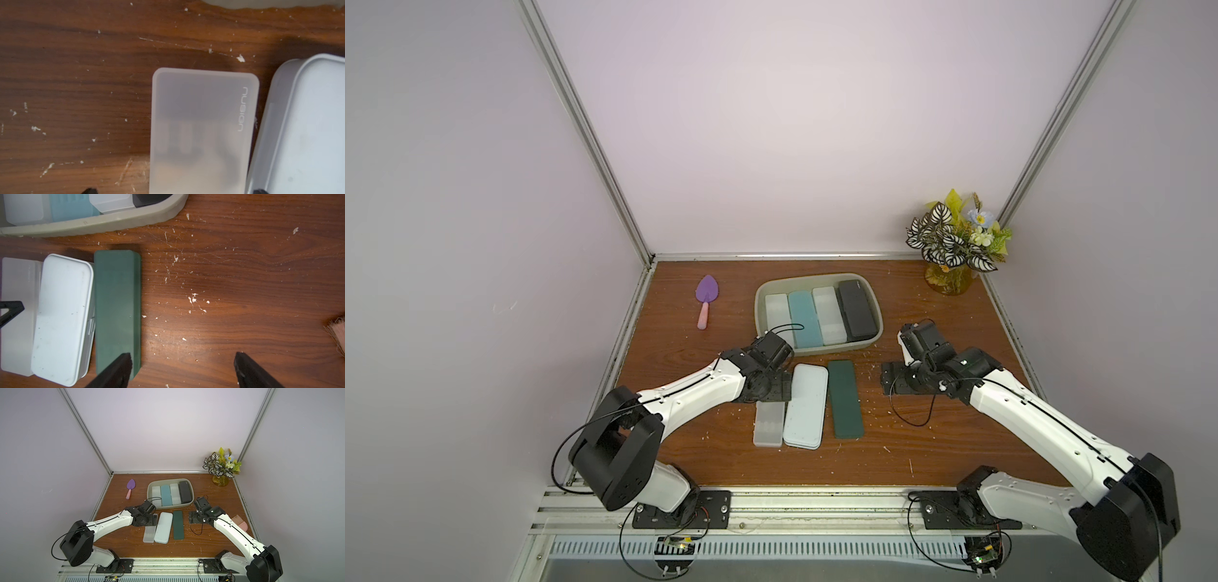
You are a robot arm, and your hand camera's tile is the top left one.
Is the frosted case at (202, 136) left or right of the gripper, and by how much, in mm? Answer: It's 18 mm to the right.
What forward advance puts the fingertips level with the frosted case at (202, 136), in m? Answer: About 0.019 m, forward only.
